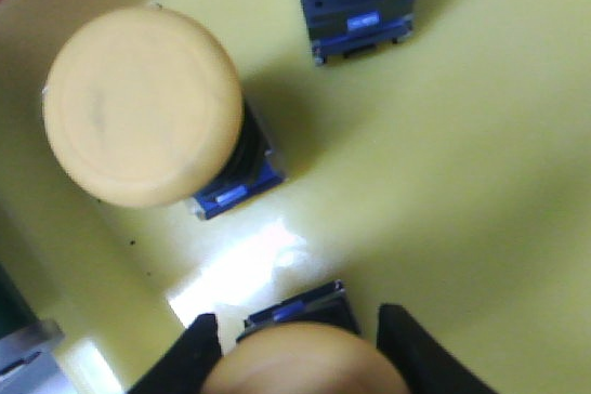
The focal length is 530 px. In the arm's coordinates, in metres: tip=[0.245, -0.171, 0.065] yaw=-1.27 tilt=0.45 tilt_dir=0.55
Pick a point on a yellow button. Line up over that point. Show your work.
Yellow button: at (142, 100)
Where the gripper would land: (308, 352)
Offset right in the image ≈ -0.027 m
Offset up in the image ≈ 0.051 m
Image right, in the arm's axes = (cos(yaw), sin(yaw)) = (cos(-1.27), sin(-1.27)) = (0.296, -0.955)
Image up, in the arm's axes = (-sin(yaw), cos(yaw)) = (0.955, 0.296)
Move = offset right × image right + offset up × image up = -0.027 × (0.296, -0.955) + 0.051 × (0.955, 0.296) = (0.041, 0.041) m
Target = tip + move = (0.245, -0.171) + (0.041, 0.041) = (0.286, -0.130) m
Length of the move = √(0.041² + 0.041²) = 0.058 m
Lined up before the move (within 0.02 m)? 0.058 ≥ 0.02, so no
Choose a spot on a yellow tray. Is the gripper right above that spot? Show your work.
Yellow tray: at (464, 159)
Where the gripper would land: (308, 352)
Offset right in the image ≈ 0.045 m
Offset up in the image ≈ 0.049 m
Image right, in the arm's axes = (cos(yaw), sin(yaw)) = (cos(-1.27), sin(-1.27)) = (0.296, -0.955)
Image up, in the arm's axes = (-sin(yaw), cos(yaw)) = (0.955, 0.296)
Move = offset right × image right + offset up × image up = 0.045 × (0.296, -0.955) + 0.049 × (0.955, 0.296) = (0.060, -0.028) m
Target = tip + move = (0.245, -0.171) + (0.060, -0.028) = (0.305, -0.199) m
Length of the move = √(0.060² + (-0.028)²) = 0.066 m
Lined up (within 0.02 m)? 0.066 ≥ 0.02, so no
